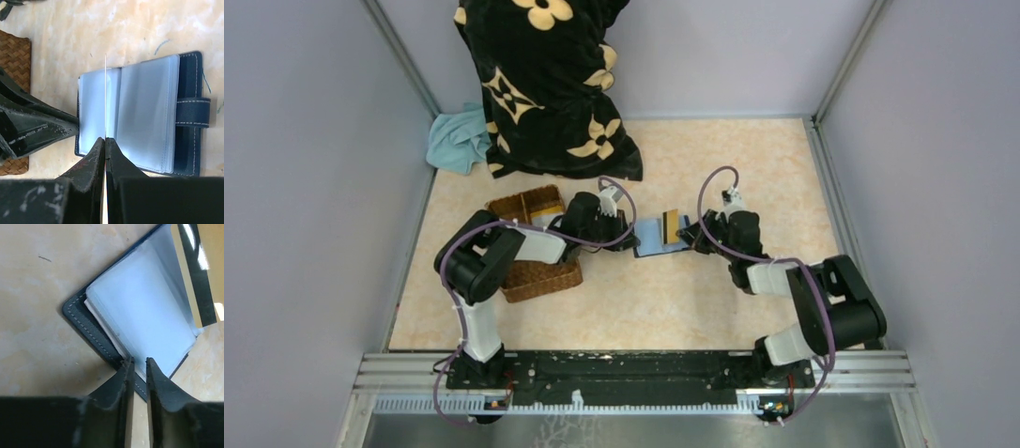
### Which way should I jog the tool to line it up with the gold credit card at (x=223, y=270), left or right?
Right

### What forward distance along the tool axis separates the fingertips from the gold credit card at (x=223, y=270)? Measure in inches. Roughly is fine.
2 inches

